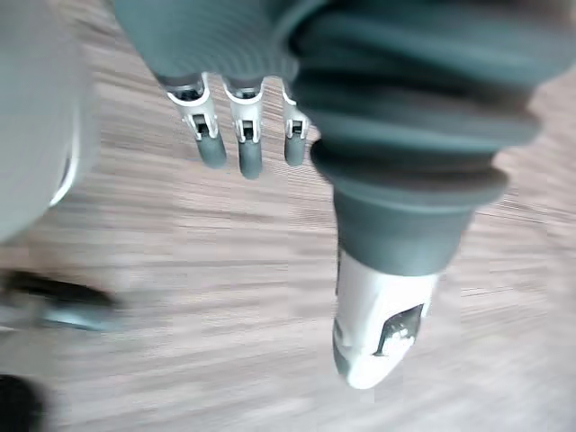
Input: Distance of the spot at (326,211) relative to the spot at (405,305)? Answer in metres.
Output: 0.650 m
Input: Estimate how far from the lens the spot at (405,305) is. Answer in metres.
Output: 0.083 m
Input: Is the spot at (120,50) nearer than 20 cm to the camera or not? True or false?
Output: false
